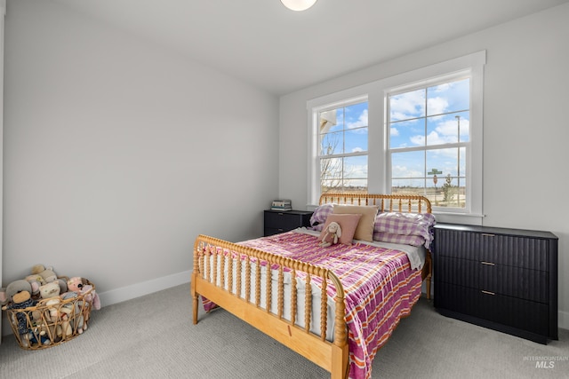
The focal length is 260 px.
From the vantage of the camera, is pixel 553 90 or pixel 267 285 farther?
pixel 553 90

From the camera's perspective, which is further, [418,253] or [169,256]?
[169,256]

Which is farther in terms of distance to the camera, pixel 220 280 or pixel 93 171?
pixel 93 171

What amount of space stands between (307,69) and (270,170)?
1691 millimetres

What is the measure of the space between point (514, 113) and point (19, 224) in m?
4.60

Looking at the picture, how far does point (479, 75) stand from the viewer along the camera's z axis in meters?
2.69

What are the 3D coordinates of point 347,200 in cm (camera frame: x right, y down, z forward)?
(89, 15, 368)

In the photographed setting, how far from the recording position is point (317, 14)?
242 cm

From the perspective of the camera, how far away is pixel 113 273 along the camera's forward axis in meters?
2.74

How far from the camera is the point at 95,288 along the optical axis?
2621 millimetres

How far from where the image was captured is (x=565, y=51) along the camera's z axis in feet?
7.57

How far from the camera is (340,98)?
3758 millimetres

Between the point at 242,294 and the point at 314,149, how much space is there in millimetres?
2722

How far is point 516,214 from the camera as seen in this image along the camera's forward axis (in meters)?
2.53

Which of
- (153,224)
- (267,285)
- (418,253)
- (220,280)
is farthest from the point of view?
(153,224)

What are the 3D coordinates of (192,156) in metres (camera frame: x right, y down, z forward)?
(-1.19, -0.43, 3.38)

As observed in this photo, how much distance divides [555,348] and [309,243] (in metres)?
2.05

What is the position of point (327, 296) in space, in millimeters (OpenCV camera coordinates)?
(237, 592, 1434)

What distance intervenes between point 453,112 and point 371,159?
3.41ft

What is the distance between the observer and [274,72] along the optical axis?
12.0 ft

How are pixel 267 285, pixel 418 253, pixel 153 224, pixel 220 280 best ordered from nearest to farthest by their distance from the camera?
pixel 267 285 < pixel 220 280 < pixel 418 253 < pixel 153 224

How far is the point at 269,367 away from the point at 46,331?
1742 mm

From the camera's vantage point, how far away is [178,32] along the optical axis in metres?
2.76
